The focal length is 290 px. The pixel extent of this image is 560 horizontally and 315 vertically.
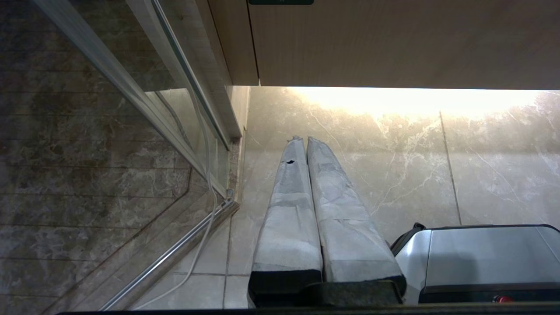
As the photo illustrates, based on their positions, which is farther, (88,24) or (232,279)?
(232,279)

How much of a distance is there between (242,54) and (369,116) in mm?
390

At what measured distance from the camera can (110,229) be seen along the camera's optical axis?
0.61 meters

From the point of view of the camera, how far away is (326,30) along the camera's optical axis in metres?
0.41

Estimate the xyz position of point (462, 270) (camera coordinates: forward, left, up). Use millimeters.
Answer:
(432, -285, -170)

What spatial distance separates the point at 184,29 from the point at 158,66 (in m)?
0.09

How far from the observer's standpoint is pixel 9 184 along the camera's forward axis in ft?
2.13

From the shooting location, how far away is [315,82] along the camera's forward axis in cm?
52.5

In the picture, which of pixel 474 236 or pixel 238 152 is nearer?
pixel 474 236

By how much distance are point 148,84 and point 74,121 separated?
22.92 inches

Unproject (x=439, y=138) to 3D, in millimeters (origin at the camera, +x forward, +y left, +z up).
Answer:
(685, -392, 56)

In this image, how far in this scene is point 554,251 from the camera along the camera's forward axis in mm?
420

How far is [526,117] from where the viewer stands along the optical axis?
0.70 m

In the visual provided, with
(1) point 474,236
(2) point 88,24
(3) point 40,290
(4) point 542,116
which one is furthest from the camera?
(4) point 542,116

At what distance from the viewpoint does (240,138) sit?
67.0 cm

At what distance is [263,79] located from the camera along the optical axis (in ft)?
1.74

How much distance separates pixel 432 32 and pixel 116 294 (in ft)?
2.42

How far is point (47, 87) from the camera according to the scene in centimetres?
74.8

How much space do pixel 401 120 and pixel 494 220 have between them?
0.986ft

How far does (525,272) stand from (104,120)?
906mm

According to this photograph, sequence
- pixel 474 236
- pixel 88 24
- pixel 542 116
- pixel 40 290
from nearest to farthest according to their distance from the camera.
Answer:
pixel 88 24 → pixel 474 236 → pixel 40 290 → pixel 542 116

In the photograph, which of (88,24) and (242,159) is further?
(242,159)

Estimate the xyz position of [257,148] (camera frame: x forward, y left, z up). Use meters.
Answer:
(0.702, 0.054, 0.033)
